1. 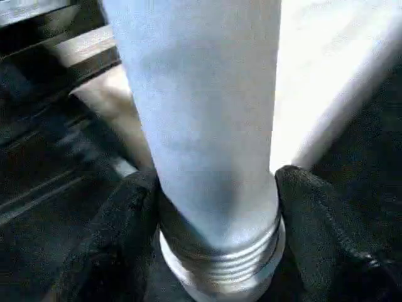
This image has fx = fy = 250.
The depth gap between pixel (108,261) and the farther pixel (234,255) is 2 centimeters.
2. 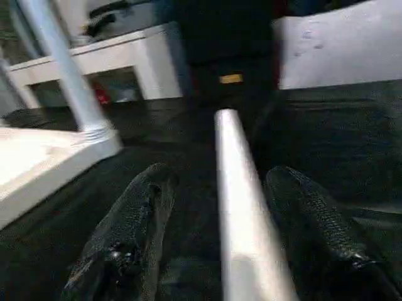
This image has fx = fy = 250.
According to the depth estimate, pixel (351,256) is 6 centimeters from the camera.
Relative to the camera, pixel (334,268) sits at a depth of 6 centimeters.
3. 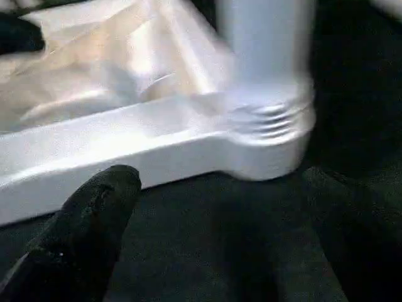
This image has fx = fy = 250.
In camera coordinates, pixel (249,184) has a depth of 25 centimeters.
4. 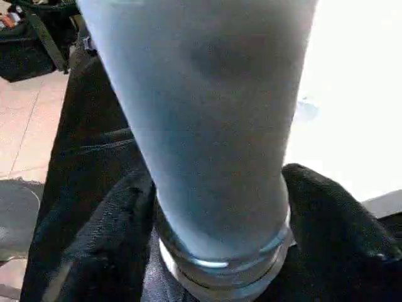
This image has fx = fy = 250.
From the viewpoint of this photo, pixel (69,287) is 5 centimeters away.
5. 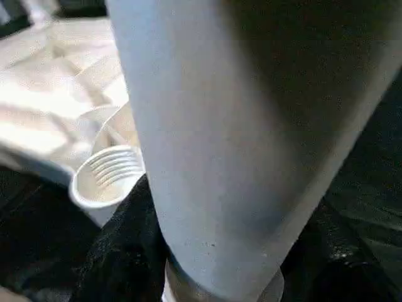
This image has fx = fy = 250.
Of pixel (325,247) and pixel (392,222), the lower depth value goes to pixel (325,247).
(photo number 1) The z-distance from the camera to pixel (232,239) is 8 centimeters.
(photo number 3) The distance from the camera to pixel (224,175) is 26 centimeters.
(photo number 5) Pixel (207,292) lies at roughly 8 centimeters from the camera.
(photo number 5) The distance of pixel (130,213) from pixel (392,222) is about 24 centimeters.
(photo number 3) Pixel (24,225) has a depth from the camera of 25 centimeters.
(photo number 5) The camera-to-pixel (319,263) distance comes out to 7 centimeters.
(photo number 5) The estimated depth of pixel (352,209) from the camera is 23 centimeters.
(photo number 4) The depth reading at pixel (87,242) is 6 centimeters.
